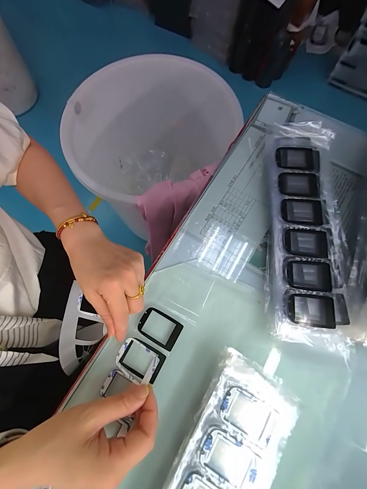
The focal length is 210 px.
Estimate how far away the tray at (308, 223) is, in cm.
28.6
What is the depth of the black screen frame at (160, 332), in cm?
26.2
